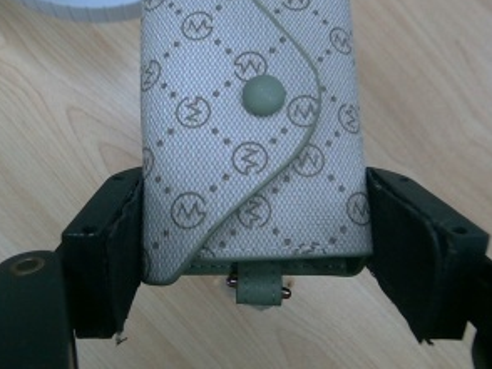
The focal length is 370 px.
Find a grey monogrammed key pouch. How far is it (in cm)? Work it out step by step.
Location: (256, 197)
Opposite edges: (143, 126), (359, 122)
Apparent span = √((359 - 143)² + (126 - 122)²) = 216 px
Physical span ≈ 5.2 cm
Distance from the camera = focal length × physical span / apparent span = 370 × 5.2 / 216 = 8.9 cm
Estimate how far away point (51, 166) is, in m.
0.205
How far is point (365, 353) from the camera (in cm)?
20.8
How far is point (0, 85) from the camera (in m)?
0.208
